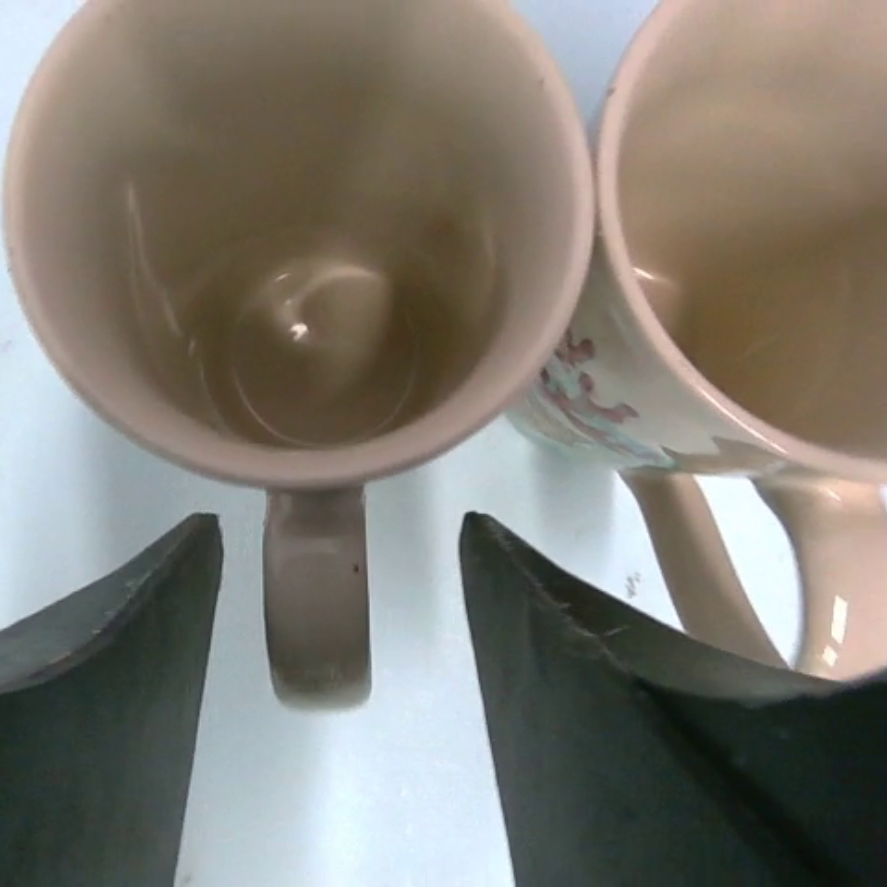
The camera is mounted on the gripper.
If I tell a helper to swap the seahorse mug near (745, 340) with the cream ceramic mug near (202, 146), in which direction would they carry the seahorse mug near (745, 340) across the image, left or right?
left
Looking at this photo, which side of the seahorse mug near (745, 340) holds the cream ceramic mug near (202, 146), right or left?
left
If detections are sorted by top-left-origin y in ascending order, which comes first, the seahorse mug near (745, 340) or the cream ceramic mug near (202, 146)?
the cream ceramic mug
